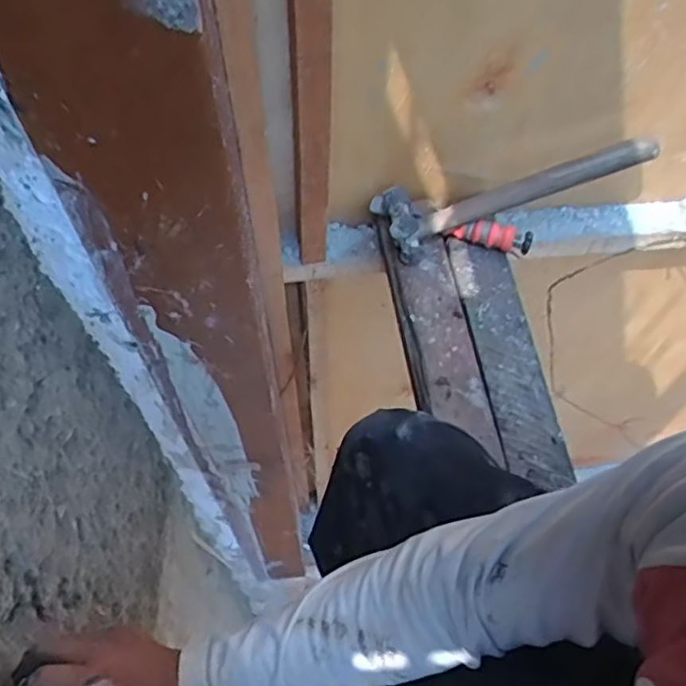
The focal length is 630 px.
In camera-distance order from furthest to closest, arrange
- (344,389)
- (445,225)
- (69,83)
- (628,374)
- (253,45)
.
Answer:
(628,374), (344,389), (445,225), (253,45), (69,83)

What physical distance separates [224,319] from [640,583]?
0.529 meters

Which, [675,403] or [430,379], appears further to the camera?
[675,403]

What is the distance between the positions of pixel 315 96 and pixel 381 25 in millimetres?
276

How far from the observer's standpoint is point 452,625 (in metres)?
0.460

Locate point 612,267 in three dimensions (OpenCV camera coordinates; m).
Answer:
(0.427, -0.119, 1.006)

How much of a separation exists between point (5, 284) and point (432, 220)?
0.473 meters

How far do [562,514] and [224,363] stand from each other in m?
0.517

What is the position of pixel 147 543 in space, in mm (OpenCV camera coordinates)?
(-276, 284, 895)

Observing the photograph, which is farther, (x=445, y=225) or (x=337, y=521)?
(x=445, y=225)

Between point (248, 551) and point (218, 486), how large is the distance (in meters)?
0.477

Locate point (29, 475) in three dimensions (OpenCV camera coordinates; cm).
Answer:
(-27.5, 11.6, 55.5)

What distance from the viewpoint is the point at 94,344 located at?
2.420 feet

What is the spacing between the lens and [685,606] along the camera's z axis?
0.277 metres

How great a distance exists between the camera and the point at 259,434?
3.344ft

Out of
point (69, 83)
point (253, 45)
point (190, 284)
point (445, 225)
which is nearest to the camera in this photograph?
point (69, 83)

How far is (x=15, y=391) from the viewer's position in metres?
0.543

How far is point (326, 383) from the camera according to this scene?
122.7cm

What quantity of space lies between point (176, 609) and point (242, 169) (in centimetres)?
72.5

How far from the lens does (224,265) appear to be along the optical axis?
2.122 ft

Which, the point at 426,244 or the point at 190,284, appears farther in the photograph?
the point at 426,244

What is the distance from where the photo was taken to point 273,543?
1575 mm

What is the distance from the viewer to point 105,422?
770mm
